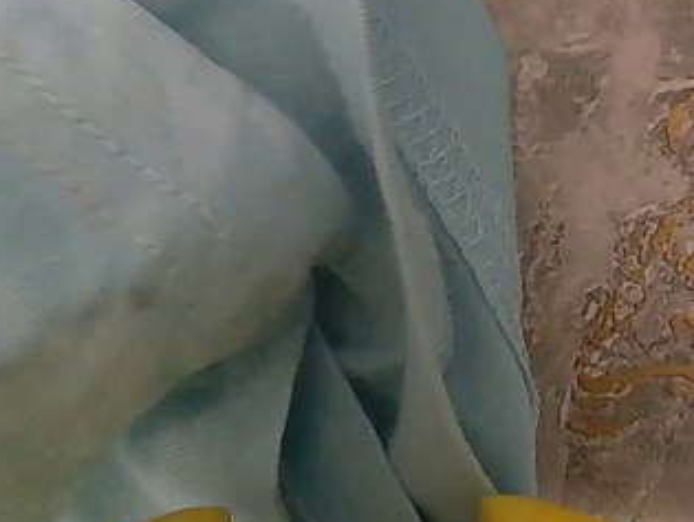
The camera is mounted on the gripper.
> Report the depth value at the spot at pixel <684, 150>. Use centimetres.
10.5
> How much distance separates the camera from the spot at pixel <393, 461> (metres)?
0.105
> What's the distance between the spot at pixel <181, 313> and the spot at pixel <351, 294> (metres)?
0.023
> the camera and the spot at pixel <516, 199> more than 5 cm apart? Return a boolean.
True
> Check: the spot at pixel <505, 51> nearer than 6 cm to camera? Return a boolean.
False
